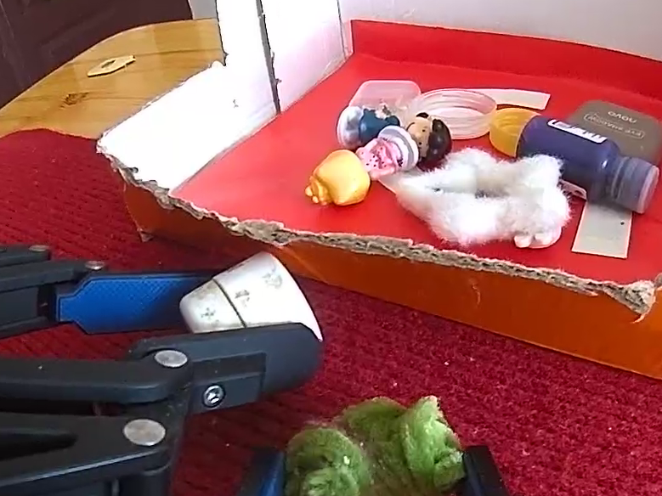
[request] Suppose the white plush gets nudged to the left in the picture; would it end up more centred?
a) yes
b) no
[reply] a) yes
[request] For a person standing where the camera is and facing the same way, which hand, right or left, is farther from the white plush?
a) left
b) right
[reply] a) left
